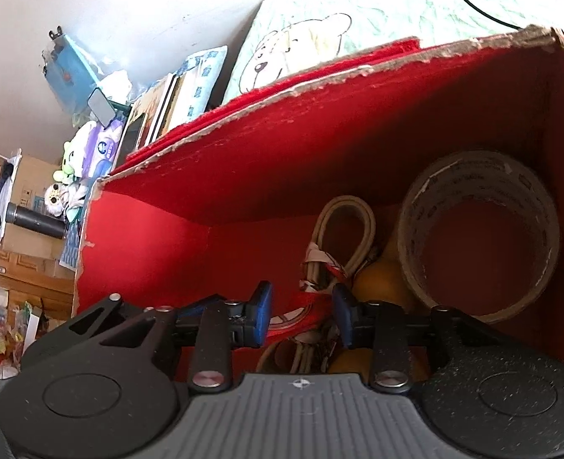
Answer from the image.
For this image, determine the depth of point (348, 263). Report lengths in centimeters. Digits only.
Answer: 18.4
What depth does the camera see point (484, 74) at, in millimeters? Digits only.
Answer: 83
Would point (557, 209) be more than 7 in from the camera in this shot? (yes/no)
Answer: no
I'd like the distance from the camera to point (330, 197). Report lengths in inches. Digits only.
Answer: 8.4
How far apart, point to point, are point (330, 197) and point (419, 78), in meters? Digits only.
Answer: 0.125
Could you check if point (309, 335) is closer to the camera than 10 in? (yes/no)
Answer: yes
